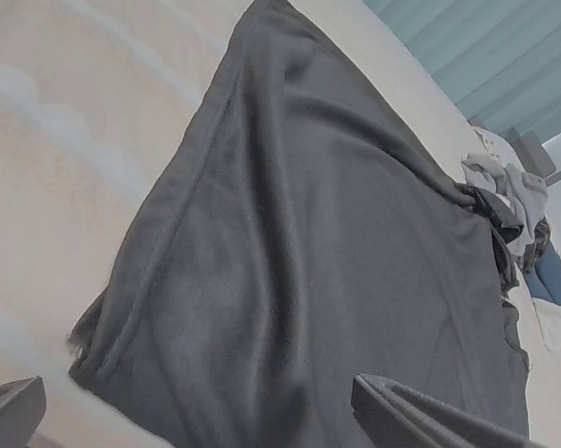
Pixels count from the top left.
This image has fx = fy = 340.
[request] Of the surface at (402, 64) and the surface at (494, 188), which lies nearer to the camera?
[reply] surface at (494, 188)
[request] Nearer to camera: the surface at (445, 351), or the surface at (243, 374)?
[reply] surface at (243, 374)
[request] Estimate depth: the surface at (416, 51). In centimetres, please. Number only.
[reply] 152.8
